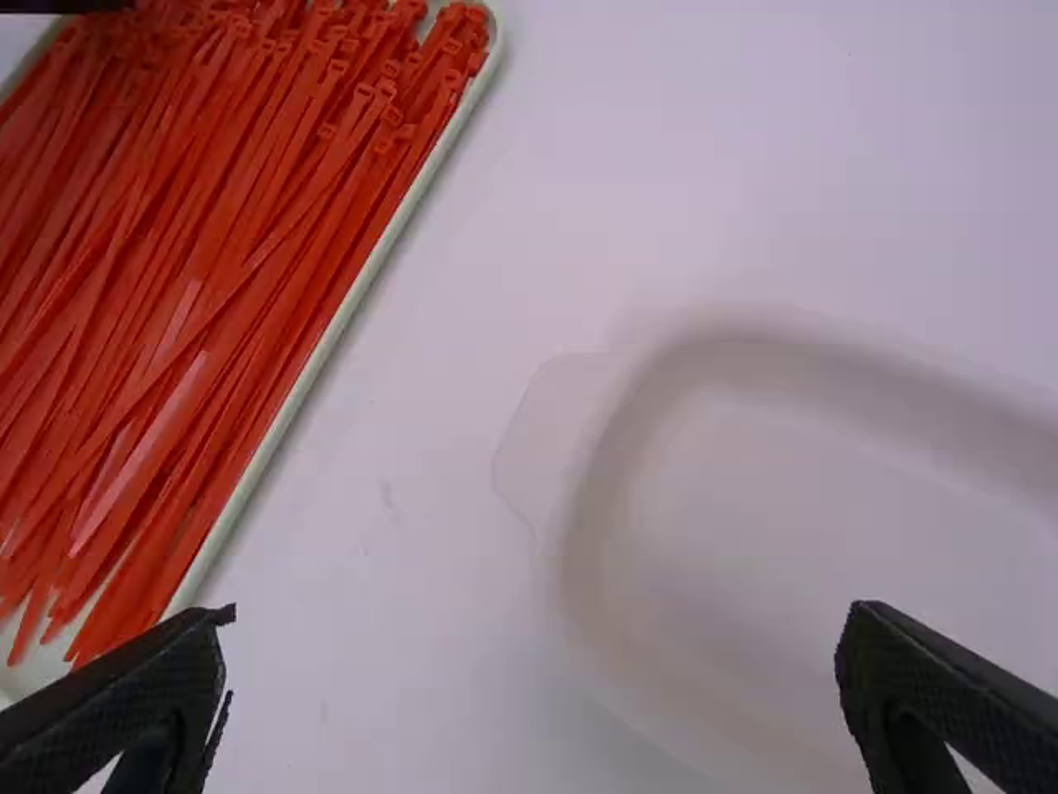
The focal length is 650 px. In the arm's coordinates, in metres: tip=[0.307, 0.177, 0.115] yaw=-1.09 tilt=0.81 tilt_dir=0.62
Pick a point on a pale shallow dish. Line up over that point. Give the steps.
Pale shallow dish: at (724, 480)
Spot straight below the gripper: (591, 641)
Gap right in the picture ~ 0.050 m
Gap up in the picture ~ 0.057 m
Picture right, in the arm's axes = (cos(yaw), sin(yaw)) = (cos(-1.09), sin(-1.09)) = (0.462, -0.887)
Picture up, in the arm's axes = (-sin(yaw), cos(yaw)) = (0.887, 0.462)
Move = gap right * picture right + gap up * picture up = 0.050 * (0.462, -0.887) + 0.057 * (0.887, 0.462) = (0.074, -0.018) m
Target = tip + move = (0.307, 0.177) + (0.074, -0.018) = (0.381, 0.159) m
Distance to move = sqrt(0.074**2 + (-0.018)**2) = 0.076 m
Lined up already (within 0.02 m)? 0.076 >= 0.02, so no
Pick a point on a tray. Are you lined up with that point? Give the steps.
Tray: at (42, 665)
Spot straight below the gripper: (591, 641)
Gap right in the picture ~ -0.223 m
Gap up in the picture ~ -0.009 m
Picture right, in the arm's axes = (cos(yaw), sin(yaw)) = (cos(-1.09), sin(-1.09)) = (0.462, -0.887)
Picture up, in the arm's axes = (-sin(yaw), cos(yaw)) = (0.887, 0.462)
Move = gap right * picture right + gap up * picture up = -0.223 * (0.462, -0.887) + (-0.009) * (0.887, 0.462) = (-0.111, 0.194) m
Target = tip + move = (0.307, 0.177) + (-0.111, 0.194) = (0.196, 0.371) m
Distance to move = sqrt((-0.111)**2 + 0.194**2) = 0.224 m
Lined up (within 0.02 m)? 0.224 >= 0.02, so no
